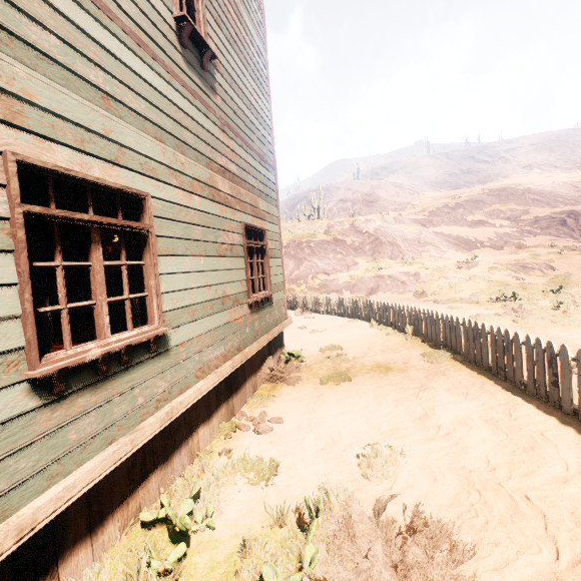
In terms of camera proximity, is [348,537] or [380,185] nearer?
[348,537]

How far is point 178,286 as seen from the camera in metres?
3.96

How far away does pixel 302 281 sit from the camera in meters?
25.7

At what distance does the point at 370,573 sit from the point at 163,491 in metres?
2.17

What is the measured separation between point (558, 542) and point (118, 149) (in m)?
5.18

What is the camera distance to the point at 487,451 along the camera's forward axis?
13.1 ft

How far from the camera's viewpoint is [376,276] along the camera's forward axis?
22930 millimetres

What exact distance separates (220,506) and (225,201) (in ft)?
13.9

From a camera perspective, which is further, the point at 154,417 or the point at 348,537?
the point at 154,417

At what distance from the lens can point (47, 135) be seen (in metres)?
2.42

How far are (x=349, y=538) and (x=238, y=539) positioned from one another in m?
1.08

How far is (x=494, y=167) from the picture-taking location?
66.9 meters

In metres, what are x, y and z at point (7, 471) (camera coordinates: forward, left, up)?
(2.11, 1.77, -1.13)

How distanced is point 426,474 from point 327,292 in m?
20.1

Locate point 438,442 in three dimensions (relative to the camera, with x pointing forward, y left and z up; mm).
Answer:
(4209, -1943, -1983)

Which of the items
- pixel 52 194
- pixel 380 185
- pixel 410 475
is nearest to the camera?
pixel 52 194

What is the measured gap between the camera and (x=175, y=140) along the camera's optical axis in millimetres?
4067

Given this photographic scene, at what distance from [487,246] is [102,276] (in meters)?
34.3

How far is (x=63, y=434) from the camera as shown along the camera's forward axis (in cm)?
248

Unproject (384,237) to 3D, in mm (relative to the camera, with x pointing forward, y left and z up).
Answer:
(31160, -9262, 5247)

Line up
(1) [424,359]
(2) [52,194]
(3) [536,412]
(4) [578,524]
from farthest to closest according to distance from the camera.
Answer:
(1) [424,359], (3) [536,412], (4) [578,524], (2) [52,194]

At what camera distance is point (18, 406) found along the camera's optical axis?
2.18m

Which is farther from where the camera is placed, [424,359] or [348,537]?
[424,359]
